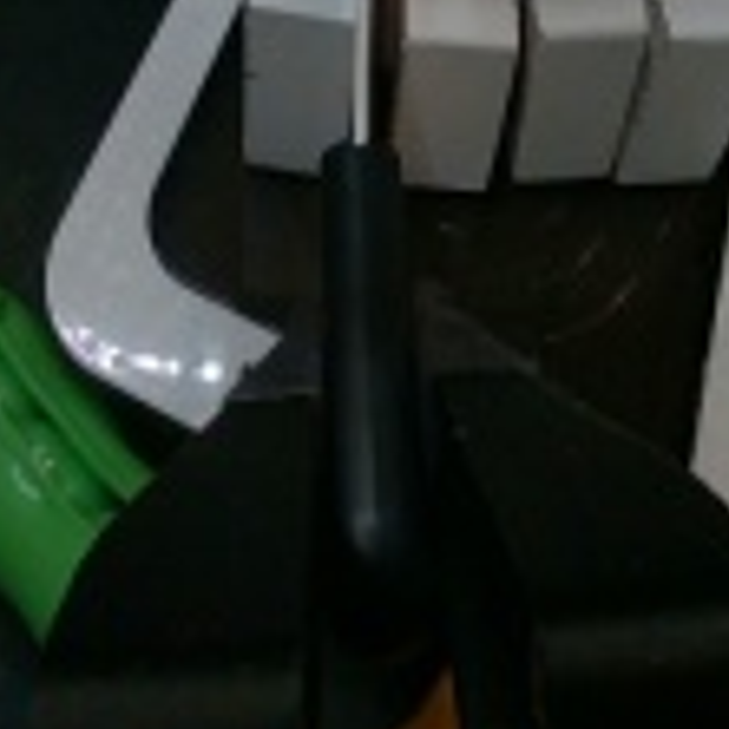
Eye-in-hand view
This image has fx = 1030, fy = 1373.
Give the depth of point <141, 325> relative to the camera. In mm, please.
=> 192 mm
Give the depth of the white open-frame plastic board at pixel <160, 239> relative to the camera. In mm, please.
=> 198 mm
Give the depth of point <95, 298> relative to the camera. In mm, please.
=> 193 mm
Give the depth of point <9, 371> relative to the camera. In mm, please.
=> 186 mm
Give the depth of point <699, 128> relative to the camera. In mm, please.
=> 201 mm
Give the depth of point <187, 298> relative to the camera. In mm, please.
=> 195 mm
